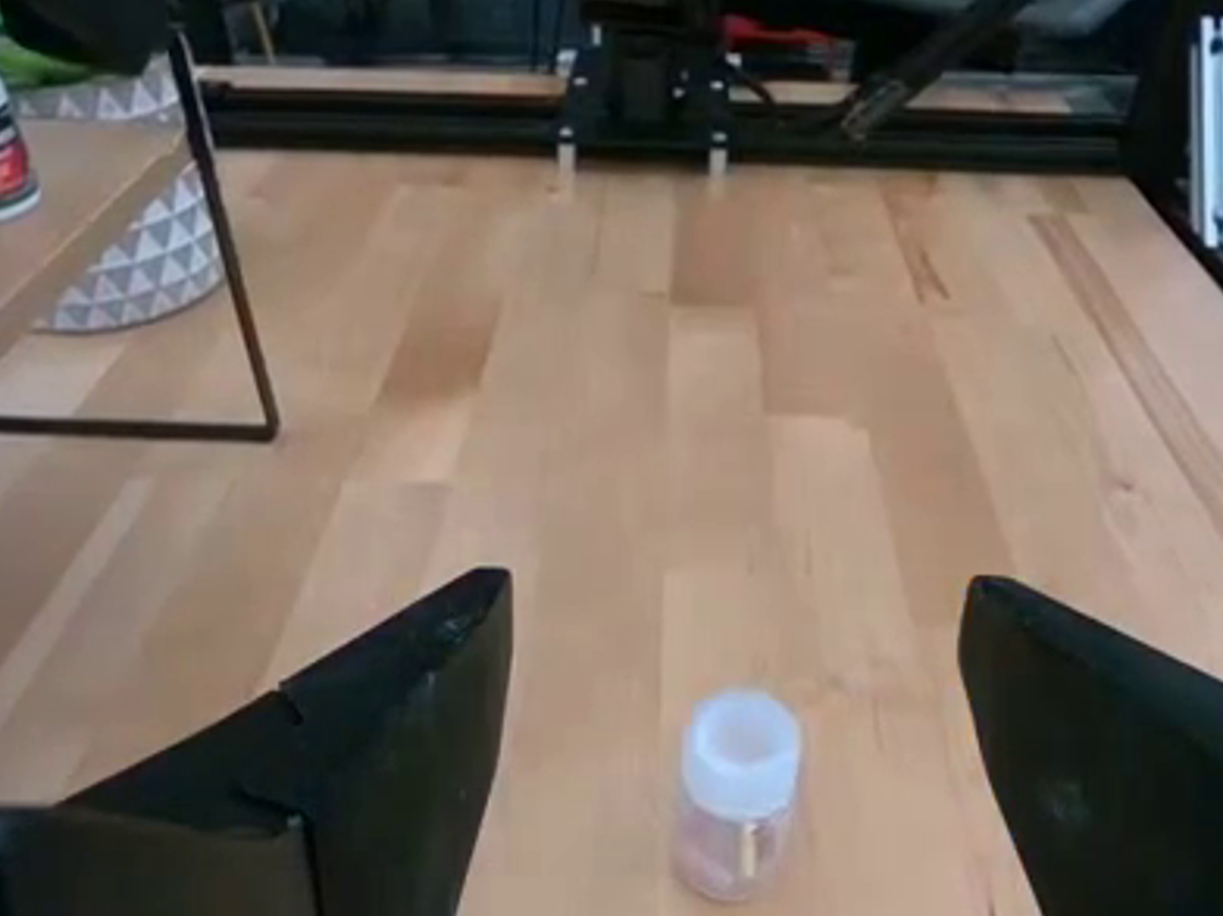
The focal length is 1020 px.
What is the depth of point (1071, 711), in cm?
8.1
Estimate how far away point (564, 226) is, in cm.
65.4
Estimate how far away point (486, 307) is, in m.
0.568
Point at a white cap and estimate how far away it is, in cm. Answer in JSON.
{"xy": [742, 739], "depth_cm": 27.9}
